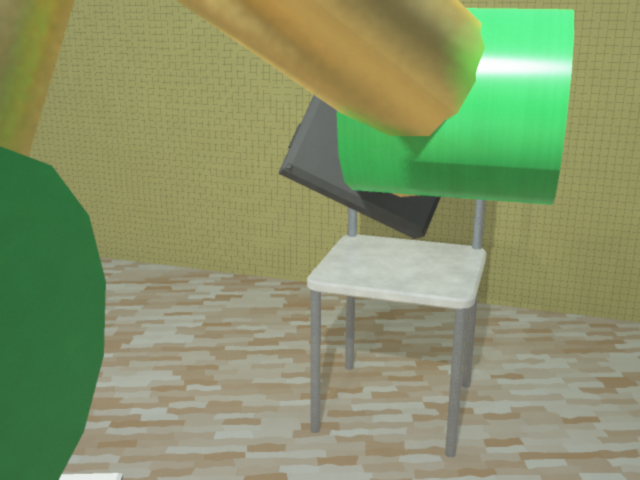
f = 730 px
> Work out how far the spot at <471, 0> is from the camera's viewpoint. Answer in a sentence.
The spot at <471, 0> sits about 8.5 feet away.
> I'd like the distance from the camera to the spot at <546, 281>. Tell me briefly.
Estimated at 9.3 feet.
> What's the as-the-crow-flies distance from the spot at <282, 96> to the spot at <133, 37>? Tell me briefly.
Around 2.2 feet.
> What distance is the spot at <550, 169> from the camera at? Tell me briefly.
1.0 feet, roughly.
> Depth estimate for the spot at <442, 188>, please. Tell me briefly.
Roughly 1.0 feet.
